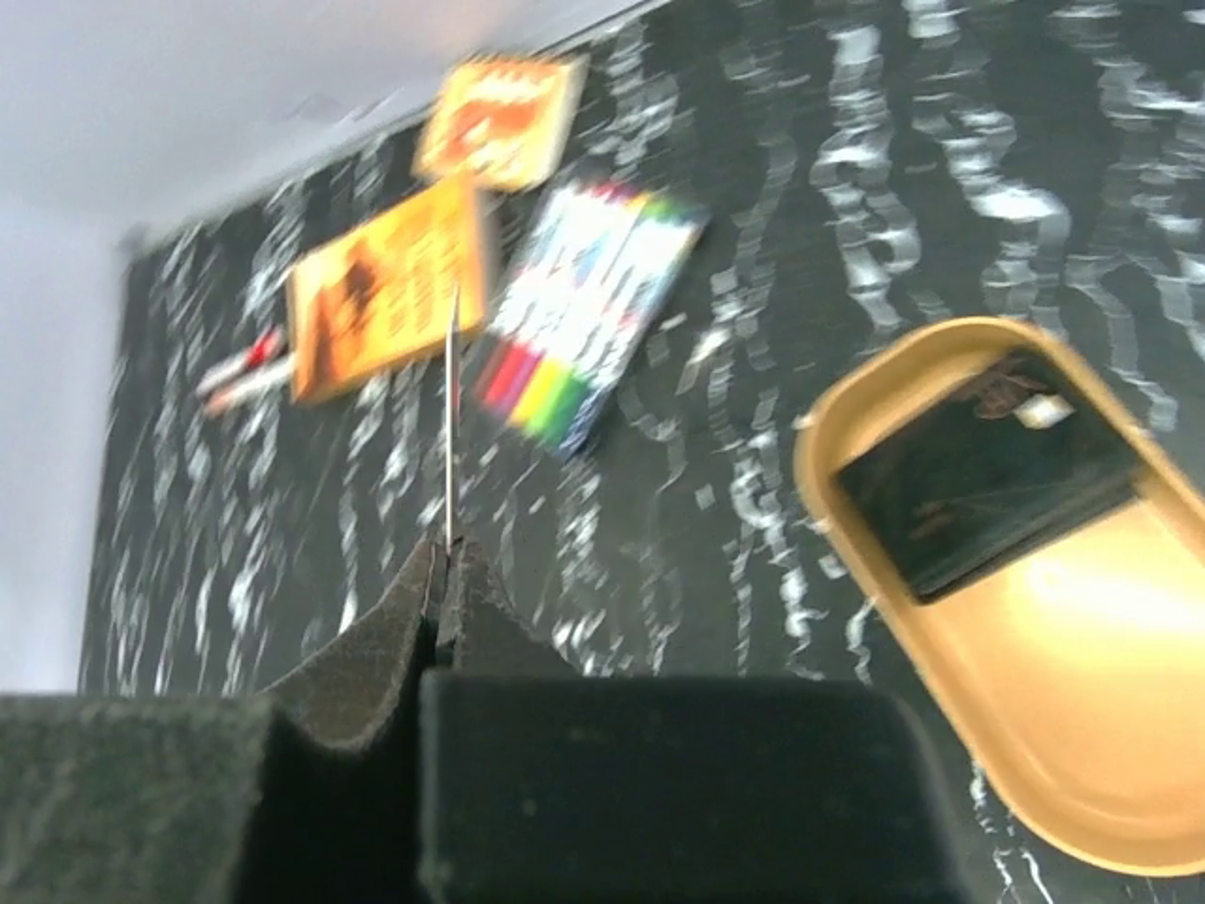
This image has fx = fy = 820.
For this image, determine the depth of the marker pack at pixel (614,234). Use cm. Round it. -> 45 centimetres.
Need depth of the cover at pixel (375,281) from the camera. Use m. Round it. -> 0.56 metres.
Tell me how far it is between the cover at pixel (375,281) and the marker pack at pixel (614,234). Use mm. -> 183 millimetres.
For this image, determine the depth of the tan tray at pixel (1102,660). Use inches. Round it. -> 11 inches.
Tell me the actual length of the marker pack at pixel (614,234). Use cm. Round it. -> 15 centimetres.
